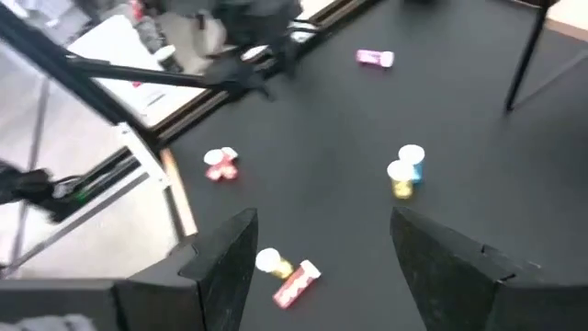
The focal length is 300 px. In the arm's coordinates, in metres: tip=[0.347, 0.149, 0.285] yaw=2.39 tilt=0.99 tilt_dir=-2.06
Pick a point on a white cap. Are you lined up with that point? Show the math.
White cap: at (268, 258)
Going straight down, the gripper lands at: (399, 313)
Error right in the picture ≈ -0.139 m
Error up in the picture ≈ 0.061 m
Picture right, in the arm's axes = (cos(yaw), sin(yaw)) = (cos(2.39), sin(2.39)) = (-0.731, 0.683)
Picture up, in the arm's axes = (-sin(yaw), cos(yaw)) = (-0.683, -0.731)
Move = error right * picture right + error up * picture up = -0.139 * (-0.731, 0.683) + 0.061 * (-0.683, -0.731) = (0.060, -0.140) m
New position = tip + move = (0.347, 0.149) + (0.060, -0.140) = (0.407, 0.009) m
Length of the move = sqrt(0.060^2 + (-0.140)^2) = 0.152 m
Lined up (within 0.02 m)? 0.152 >= 0.02, so no
